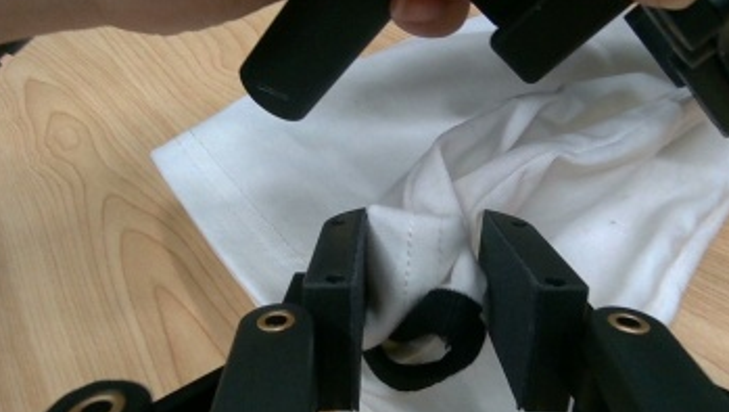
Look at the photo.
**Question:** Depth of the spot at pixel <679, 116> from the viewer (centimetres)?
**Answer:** 16.6 cm.

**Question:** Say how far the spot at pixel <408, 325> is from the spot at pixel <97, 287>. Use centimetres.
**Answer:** 14.5 cm.

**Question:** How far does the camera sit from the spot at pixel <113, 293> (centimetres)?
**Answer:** 18.0 cm.

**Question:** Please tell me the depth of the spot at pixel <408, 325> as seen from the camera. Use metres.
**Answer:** 0.098 m.

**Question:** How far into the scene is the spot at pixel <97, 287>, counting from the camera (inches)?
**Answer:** 7.2 in.

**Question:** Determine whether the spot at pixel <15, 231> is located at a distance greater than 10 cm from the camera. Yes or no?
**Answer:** Yes.

